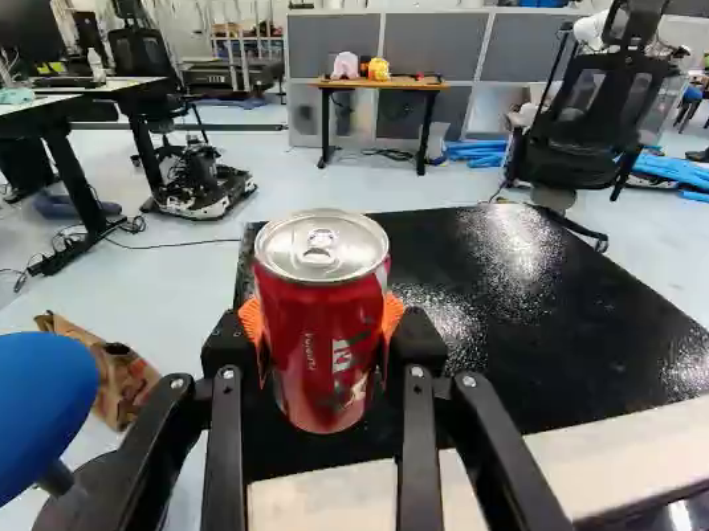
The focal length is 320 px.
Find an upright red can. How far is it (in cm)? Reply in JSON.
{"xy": [320, 356], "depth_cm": 13.2}
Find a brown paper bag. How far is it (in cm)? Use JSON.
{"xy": [109, 370], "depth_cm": 88.2}
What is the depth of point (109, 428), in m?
0.98
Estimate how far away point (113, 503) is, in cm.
8.3
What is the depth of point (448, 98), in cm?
283.9
